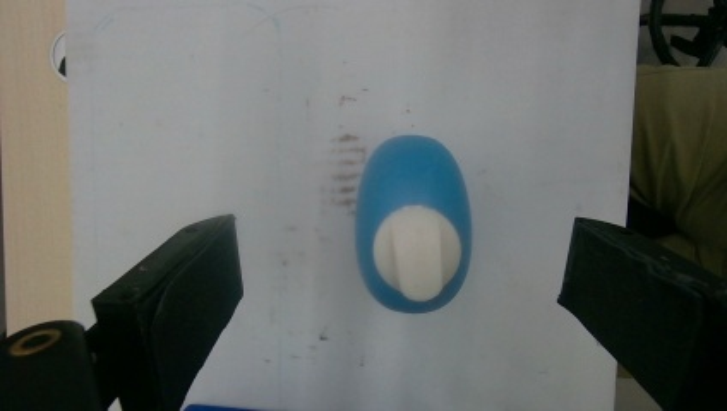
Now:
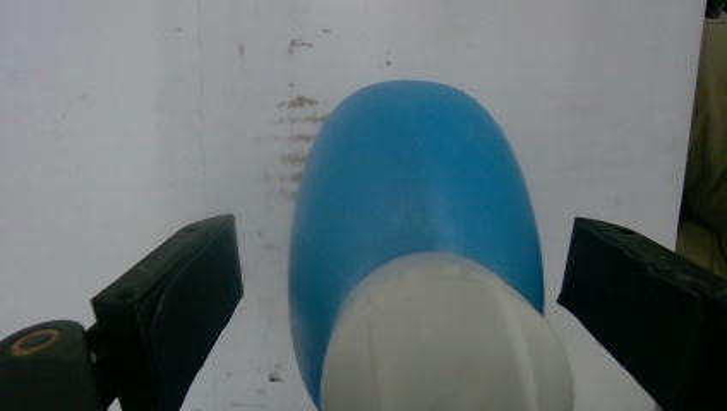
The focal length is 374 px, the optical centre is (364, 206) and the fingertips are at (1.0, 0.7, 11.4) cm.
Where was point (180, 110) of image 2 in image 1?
[265, 143]
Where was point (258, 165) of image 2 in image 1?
[316, 181]
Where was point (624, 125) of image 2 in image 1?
[580, 153]
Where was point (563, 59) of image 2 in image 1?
[531, 107]
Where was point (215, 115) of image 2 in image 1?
[288, 147]
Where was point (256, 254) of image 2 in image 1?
[313, 244]
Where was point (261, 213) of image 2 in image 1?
[318, 215]
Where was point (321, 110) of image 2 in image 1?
[361, 143]
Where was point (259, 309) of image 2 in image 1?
[314, 285]
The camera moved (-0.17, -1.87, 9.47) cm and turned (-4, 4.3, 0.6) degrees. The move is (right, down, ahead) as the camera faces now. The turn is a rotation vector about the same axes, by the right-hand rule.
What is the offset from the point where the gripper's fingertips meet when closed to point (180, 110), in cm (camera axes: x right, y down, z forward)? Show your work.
Match in image 1: (265, 143)
Lens distortion: small
With the camera's turn undone = (265, 143) rotated by (4, -4.3, -0.6) degrees = (232, 115)
Parallax in x = 232 − 180 = 52 px
Pixels from centre = 232 − 364 = -132 px
Depth = (focal length × move right − pixels from centre × move ahead) / parallax = (374 × (-0.17) − (-132) × 9.47) / 52 = (-63.58 − (-1250.04)) / 52 = 1186.46 / 52 = 22.8 cm
Right of the camera = (x − centre x) × depth / focal length = (180 − 364) × 22.8 / 374 = -11.2 cm
Down from the camera = (y − centre y) × depth / focal length = (110 − 206) × 22.8 / 374 = -5.9 cm
Offset = (right, down, depth) − fingertips = (-11.2, -5.9, 22.8) − (1.0, 0.7, 11.4) = (-12.2, -6.6, 11.4) cm
Would closing now pinch that exact spot? no
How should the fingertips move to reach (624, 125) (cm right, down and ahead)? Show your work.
Match in image 1: (580, 153)
Lens distortion: small
With the camera's turn undone = (580, 153) rotated by (4, -4.3, -0.6) degrees = (546, 127)
Parallax in x = 546 − 624 = -78 px
Pixels from centre = 546 − 364 = 182 px
Depth = (focal length × move right − pixels from centre × move ahead) / parallax = (374 × (-0.17) − 182 × 9.47) / (-78) = (-63.58 − 1723.54) / (-78) = -1787.12 / (-78) = 22.9 cm
Right of the camera ≈ 16.2 cm
Down from the camera ≈ -5.0 cm
Offset = (right, down, depth) − fingertips = (16.2, -5.0, 22.9) − (1.0, 0.7, 11.4) = (15.2, -5.7, 11.5) cm
Would closing now pinch that exact spot? no
